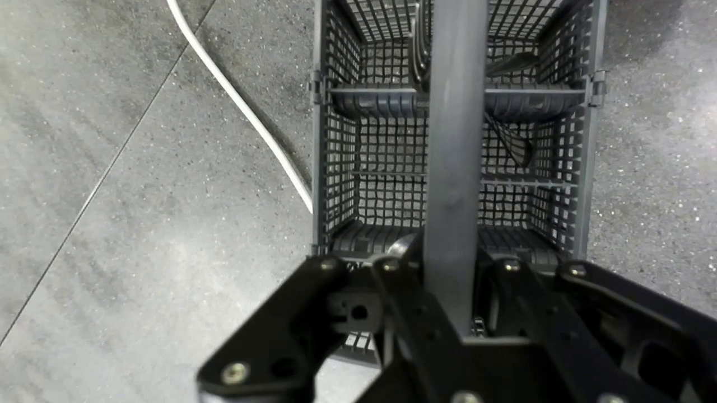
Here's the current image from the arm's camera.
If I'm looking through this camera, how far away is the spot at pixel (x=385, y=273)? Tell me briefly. Roughly 12.3 cm.
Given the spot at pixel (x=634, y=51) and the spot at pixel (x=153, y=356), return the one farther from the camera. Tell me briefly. the spot at pixel (x=153, y=356)
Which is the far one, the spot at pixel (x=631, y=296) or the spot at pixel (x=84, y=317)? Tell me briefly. Probably the spot at pixel (x=84, y=317).
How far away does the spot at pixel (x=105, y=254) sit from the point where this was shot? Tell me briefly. Maybe 60.7 cm.
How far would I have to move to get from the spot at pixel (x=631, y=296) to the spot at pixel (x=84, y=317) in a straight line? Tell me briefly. ~76.5 cm
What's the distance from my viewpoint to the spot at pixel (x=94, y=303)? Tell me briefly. 63.9 cm from the camera.
